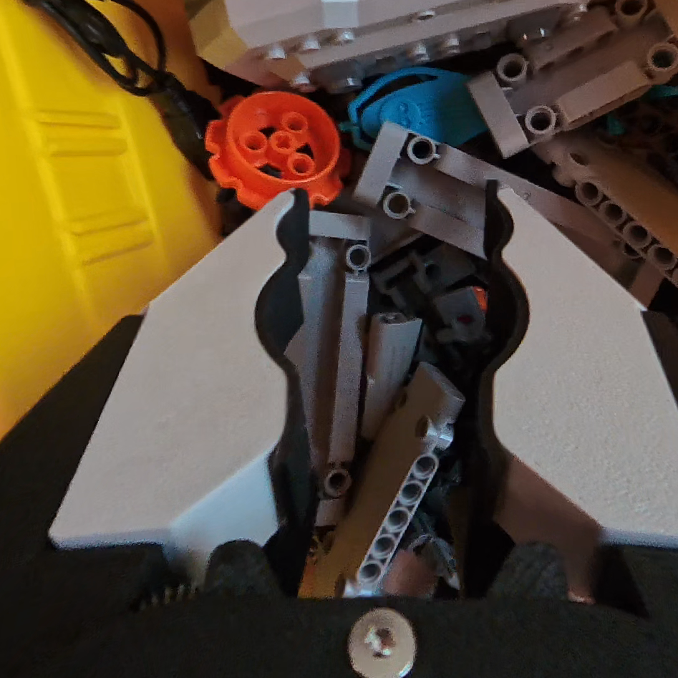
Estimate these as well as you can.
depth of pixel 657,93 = 13.3cm
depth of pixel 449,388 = 15.7cm
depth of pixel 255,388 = 8.4cm
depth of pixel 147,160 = 14.6cm
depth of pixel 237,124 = 15.2cm
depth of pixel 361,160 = 15.7cm
